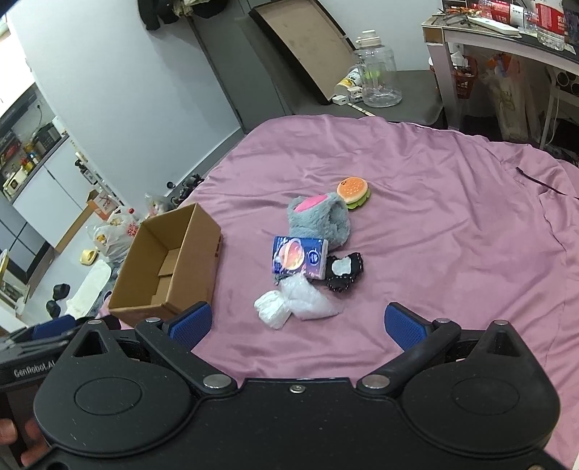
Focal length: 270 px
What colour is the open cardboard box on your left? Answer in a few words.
Plain brown
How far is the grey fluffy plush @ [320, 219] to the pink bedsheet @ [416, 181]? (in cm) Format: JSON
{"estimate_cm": 19.7}
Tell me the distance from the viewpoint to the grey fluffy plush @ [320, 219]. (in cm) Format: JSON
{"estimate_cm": 36.0}
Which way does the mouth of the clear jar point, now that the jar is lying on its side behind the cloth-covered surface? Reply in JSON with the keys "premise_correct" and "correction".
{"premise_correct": false, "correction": "The clear jar is standing upright, not lying on its side."}
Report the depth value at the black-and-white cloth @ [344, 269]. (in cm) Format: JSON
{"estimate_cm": 34.4}
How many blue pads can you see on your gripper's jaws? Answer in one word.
Two
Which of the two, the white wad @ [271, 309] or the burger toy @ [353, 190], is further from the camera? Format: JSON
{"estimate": "burger toy"}
